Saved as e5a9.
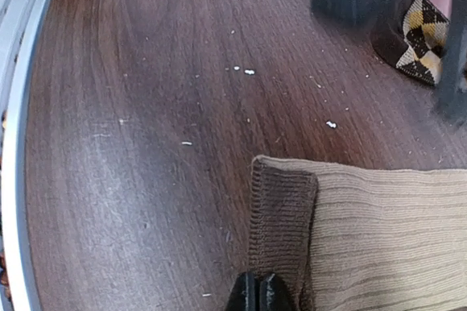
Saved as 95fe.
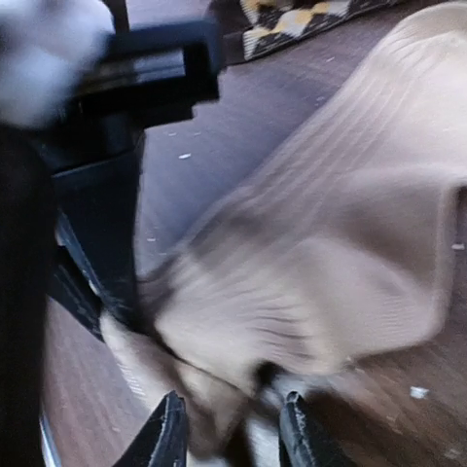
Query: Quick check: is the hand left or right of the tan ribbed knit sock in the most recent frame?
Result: left
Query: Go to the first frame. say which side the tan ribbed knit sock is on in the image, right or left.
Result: right
